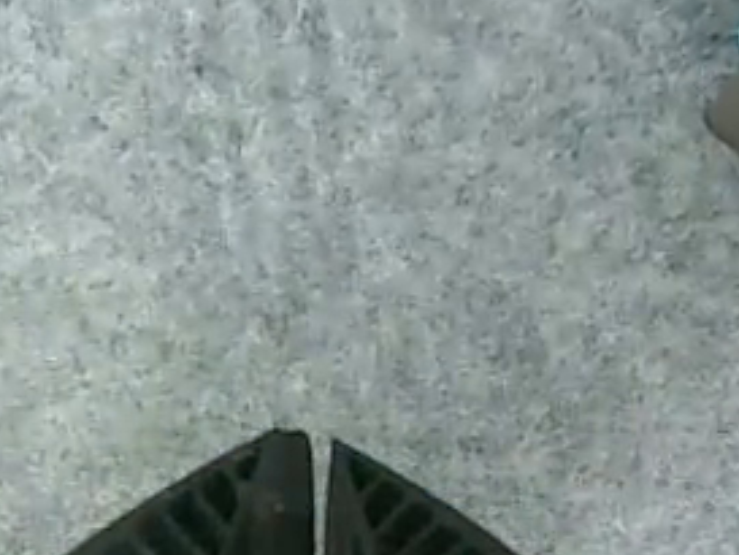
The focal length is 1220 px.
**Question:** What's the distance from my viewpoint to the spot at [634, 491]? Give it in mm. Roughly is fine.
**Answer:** 229

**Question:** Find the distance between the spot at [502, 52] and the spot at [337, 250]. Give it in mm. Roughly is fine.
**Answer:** 45

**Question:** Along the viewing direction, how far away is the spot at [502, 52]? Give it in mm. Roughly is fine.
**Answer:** 197

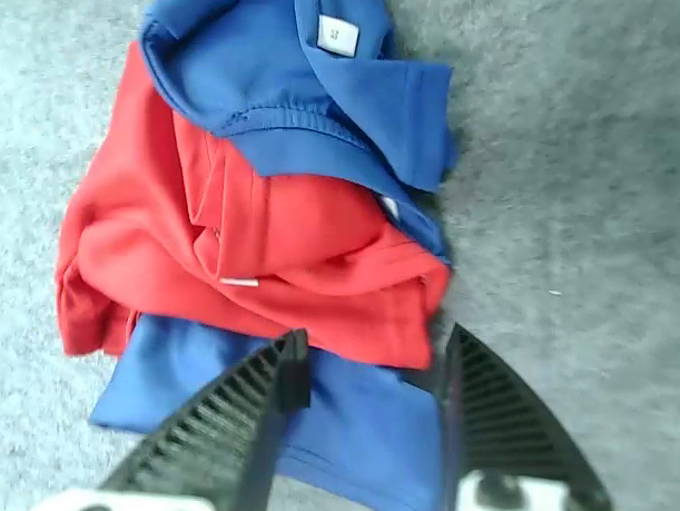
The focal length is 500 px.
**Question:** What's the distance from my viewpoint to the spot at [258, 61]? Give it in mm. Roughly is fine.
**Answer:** 198

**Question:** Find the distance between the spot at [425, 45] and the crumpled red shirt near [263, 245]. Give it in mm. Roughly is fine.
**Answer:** 122

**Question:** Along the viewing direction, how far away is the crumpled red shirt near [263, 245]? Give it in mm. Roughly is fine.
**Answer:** 199

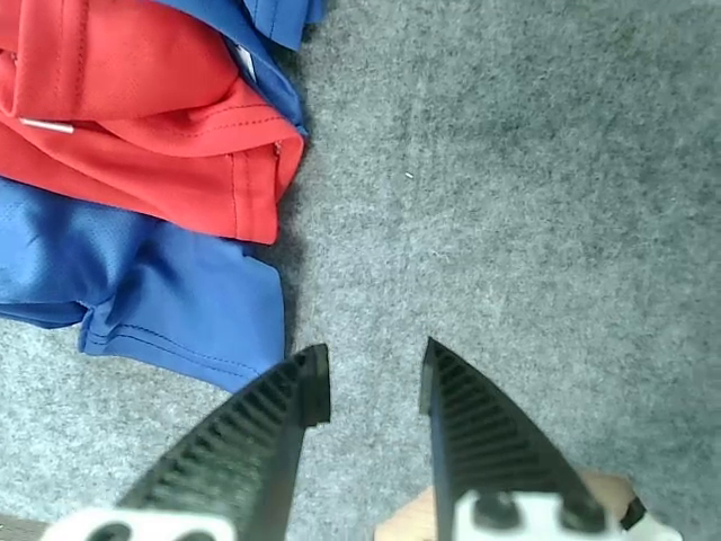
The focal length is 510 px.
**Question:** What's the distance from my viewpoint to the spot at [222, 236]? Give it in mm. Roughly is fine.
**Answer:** 201

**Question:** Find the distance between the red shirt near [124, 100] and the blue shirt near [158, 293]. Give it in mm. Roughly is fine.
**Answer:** 97

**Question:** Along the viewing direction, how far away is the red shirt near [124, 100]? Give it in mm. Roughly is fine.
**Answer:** 173

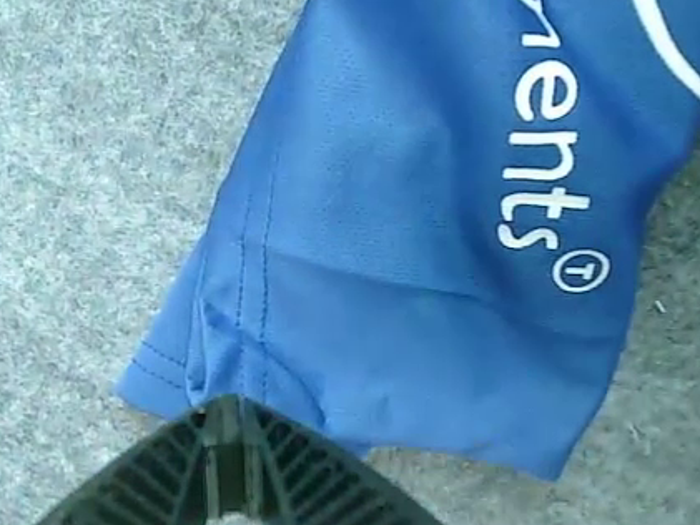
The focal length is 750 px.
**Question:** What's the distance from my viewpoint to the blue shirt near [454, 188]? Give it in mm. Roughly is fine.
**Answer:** 181

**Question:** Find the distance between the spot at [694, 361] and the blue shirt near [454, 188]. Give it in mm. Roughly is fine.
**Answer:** 93

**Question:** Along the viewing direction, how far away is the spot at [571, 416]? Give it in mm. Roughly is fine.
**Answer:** 203

